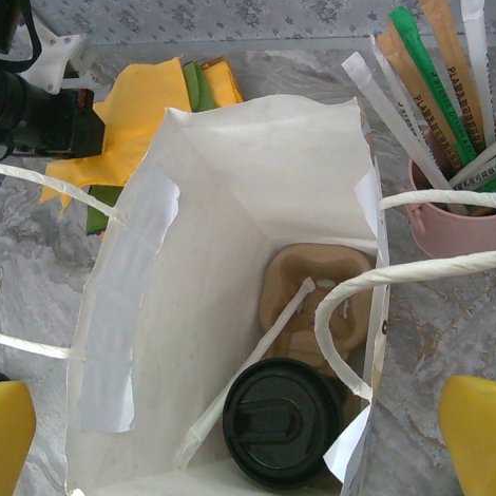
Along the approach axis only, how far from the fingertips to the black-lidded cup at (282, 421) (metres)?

Close to 0.138 m.

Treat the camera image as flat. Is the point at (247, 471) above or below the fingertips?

In the camera image, the point at (247, 471) is below the fingertips.

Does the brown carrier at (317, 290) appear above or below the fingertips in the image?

In the image, the brown carrier at (317, 290) is above the fingertips.

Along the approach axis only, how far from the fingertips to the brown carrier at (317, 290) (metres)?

Close to 0.303 m.

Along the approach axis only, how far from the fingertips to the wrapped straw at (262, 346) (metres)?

Close to 0.227 m.

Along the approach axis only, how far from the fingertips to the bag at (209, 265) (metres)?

Close to 0.219 m.

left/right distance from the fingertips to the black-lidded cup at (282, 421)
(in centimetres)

Roughly 3.4 cm right for the black-lidded cup at (282, 421).

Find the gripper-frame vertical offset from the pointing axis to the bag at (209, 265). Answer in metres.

The up/down move of the end effector in its own frame that lines it up with the bag at (209, 265) is 0.084 m down.

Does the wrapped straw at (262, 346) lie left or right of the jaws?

The wrapped straw at (262, 346)? right.

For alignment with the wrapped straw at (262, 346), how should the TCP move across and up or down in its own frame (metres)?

The sideways and vertical offset from the gripper's axis to the wrapped straw at (262, 346) is 0.027 m right and 0.171 m down.

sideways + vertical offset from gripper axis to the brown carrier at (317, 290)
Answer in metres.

In the gripper frame, pointing the fingers straight at the brown carrier at (317, 290) calls for a shift of 0.089 m right and 0.159 m down.

